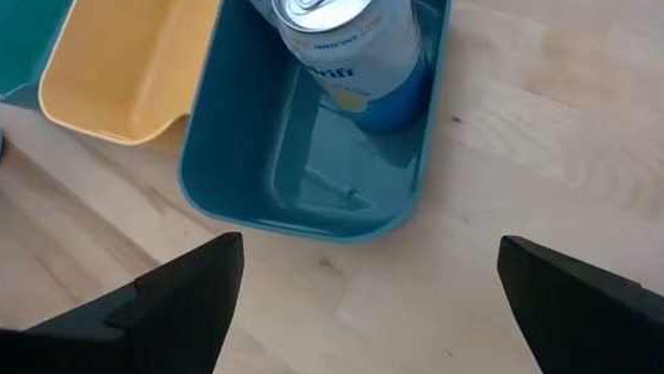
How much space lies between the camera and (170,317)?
7.0cm

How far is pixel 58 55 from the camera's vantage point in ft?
1.014

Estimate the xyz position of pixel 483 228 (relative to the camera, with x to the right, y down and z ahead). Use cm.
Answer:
(9.3, 2.5, 24.8)

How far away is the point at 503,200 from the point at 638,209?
2.76 inches

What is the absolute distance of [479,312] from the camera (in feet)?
0.787

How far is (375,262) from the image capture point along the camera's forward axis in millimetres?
267

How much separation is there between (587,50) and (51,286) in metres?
0.468

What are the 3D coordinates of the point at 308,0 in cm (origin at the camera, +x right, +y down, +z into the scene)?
(-1.1, -8.4, 17.8)

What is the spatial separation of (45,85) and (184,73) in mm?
106

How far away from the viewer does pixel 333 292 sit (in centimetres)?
27.4

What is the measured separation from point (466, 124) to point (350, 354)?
0.550 ft

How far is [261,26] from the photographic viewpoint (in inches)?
11.15

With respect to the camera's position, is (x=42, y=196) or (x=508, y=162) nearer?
(x=508, y=162)

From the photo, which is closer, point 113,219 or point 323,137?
point 323,137

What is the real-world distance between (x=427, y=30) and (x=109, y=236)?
1.031 ft

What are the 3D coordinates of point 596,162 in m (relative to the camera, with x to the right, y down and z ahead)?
(0.154, -0.015, 0.232)

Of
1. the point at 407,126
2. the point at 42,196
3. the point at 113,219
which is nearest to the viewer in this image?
the point at 407,126

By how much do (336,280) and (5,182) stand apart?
384 mm

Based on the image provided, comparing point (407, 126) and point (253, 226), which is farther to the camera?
point (407, 126)

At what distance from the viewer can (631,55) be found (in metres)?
0.236

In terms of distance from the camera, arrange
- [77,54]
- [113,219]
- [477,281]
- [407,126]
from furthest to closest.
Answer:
[113,219], [77,54], [407,126], [477,281]

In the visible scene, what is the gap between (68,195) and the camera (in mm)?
384

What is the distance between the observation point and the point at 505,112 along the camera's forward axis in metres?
0.256
